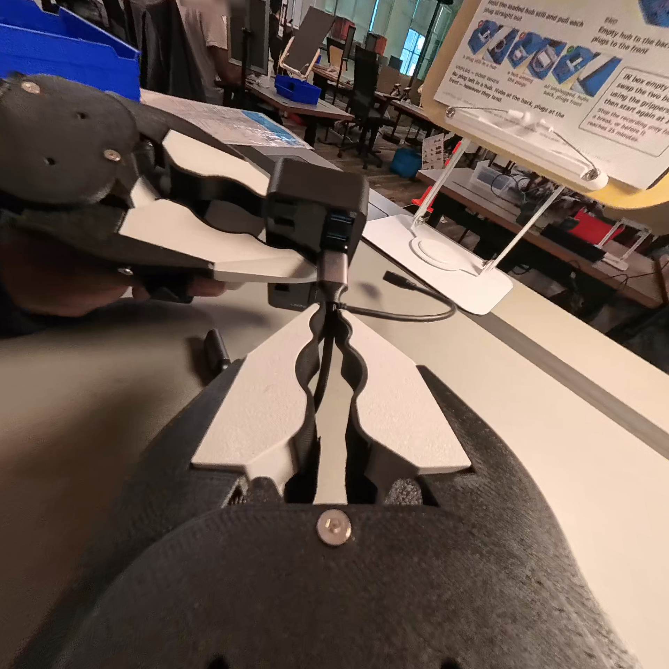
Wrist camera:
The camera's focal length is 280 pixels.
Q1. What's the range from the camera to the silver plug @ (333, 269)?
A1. 15 cm.

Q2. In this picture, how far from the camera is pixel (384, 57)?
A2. 487 cm.

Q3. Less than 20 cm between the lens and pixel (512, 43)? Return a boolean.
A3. False

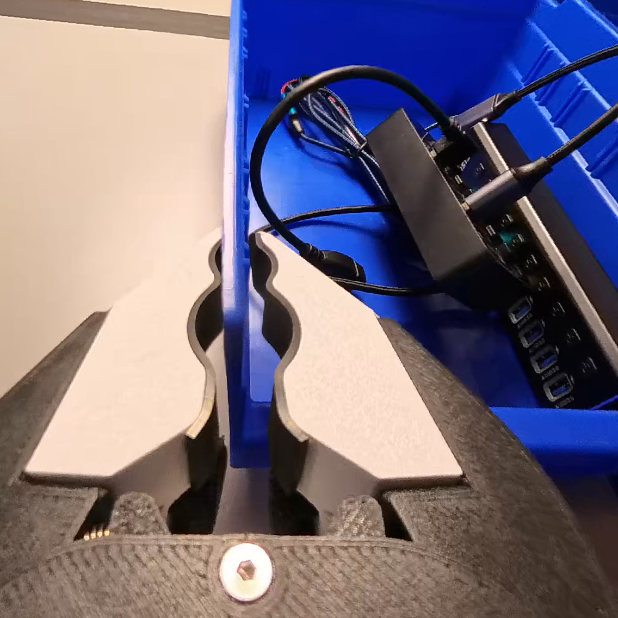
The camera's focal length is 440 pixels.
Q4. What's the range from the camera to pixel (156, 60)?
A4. 34 cm.

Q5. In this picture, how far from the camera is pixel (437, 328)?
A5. 24 cm.

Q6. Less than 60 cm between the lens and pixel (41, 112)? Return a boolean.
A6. True

